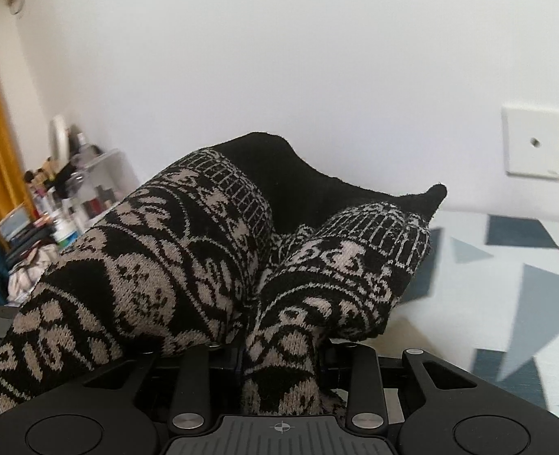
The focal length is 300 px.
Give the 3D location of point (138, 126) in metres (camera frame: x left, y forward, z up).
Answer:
(0.361, 0.698, 0.270)

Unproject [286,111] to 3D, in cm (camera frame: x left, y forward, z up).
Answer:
(-1.1, 48.1, 19.3)

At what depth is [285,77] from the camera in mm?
445

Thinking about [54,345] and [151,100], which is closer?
[54,345]

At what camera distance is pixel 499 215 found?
36.0 cm

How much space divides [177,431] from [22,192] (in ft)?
4.681

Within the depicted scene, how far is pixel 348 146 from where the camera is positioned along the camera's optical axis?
1.493 feet

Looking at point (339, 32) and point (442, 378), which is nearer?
point (442, 378)

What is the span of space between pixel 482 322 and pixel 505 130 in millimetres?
249

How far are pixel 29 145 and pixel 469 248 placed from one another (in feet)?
5.206

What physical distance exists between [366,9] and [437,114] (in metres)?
0.172

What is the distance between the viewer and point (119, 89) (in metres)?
0.658

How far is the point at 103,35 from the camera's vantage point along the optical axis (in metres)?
0.579

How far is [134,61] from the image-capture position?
58.2 cm

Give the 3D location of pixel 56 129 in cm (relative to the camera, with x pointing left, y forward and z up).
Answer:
(76.1, 80.5, 36.0)

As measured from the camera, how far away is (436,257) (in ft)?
1.078

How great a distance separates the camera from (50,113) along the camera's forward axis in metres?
0.958

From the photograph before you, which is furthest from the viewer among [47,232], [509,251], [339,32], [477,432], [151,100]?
[47,232]

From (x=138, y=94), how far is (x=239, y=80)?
318 millimetres

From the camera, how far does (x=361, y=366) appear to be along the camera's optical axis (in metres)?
0.078

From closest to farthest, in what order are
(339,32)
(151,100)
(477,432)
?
1. (477,432)
2. (339,32)
3. (151,100)

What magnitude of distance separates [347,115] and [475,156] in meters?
0.195

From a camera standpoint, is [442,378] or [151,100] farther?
[151,100]
